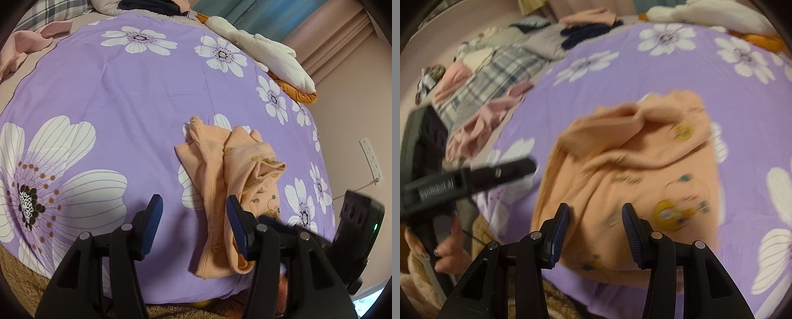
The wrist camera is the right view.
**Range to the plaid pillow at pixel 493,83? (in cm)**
52.7cm

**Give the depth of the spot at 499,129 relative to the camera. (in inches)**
17.1in

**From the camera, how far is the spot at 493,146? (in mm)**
365mm

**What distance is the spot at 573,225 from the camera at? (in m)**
0.114m

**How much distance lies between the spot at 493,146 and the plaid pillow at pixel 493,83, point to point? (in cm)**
43.6cm

